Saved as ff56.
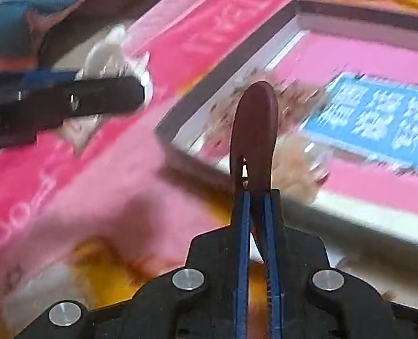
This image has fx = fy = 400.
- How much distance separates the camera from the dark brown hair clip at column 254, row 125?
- The dark brown hair clip at column 254, row 125 sits about 12.5 centimetres away.
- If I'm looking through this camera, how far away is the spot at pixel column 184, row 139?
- Somewhere near 32.2 centimetres.
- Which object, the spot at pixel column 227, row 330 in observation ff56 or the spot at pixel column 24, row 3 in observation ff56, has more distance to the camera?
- Looks like the spot at pixel column 24, row 3 in observation ff56.
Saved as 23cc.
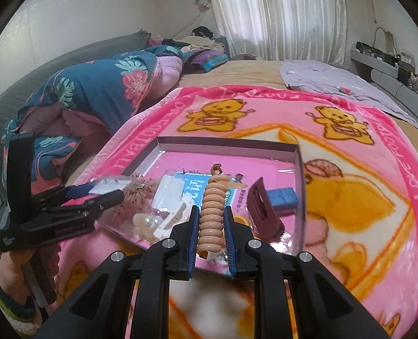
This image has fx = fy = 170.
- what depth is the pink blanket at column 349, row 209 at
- Depth: 18.7 centimetres.
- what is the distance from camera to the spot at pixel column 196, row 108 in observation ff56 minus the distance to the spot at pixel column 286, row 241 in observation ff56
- That's about 22.6 centimetres.
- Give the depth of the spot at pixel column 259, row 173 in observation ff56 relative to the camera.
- Close to 12.0 centimetres.
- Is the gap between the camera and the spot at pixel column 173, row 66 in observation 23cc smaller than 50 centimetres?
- No.
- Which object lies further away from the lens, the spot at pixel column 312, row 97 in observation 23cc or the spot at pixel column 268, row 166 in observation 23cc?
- The more distant is the spot at pixel column 312, row 97 in observation 23cc.
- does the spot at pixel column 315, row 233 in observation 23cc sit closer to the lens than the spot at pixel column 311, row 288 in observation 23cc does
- No.
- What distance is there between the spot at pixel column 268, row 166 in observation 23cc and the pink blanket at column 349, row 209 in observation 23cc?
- It comes to 16.4 centimetres.
